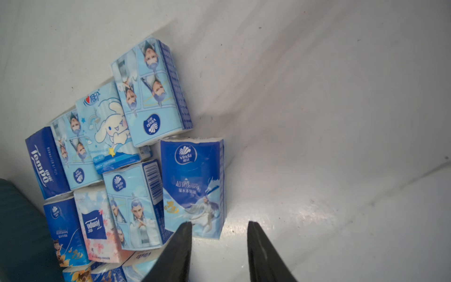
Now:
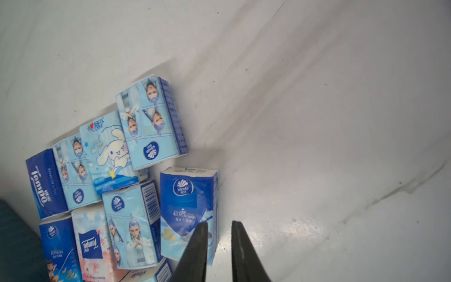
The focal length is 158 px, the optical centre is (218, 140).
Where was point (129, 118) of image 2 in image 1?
[126, 88]
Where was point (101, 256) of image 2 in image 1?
[104, 237]
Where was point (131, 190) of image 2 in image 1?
[132, 169]
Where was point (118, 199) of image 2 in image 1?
[119, 178]
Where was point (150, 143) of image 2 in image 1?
[151, 116]
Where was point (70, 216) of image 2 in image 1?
[72, 197]
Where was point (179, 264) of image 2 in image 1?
on the gripper
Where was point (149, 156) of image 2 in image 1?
[150, 130]
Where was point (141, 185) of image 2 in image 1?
[142, 164]
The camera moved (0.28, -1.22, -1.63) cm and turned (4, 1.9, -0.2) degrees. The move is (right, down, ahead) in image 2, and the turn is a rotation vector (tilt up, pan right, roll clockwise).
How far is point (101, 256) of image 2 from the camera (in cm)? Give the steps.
Same point in image 1: (104, 237)
Lens distortion: small, but non-square pixels can throw off triangulation
Depth by eye ≈ 16.7 cm
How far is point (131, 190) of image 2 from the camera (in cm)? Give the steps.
Same point in image 1: (132, 169)
Lens distortion: small
Corrected for the turn = (132, 169) rotated by (-4, -1.9, 0.2) degrees = (124, 181)
Parallax in y = 181 − 190 = -9 px, too small to triangulate
Depth by eye ≈ 15.6 cm
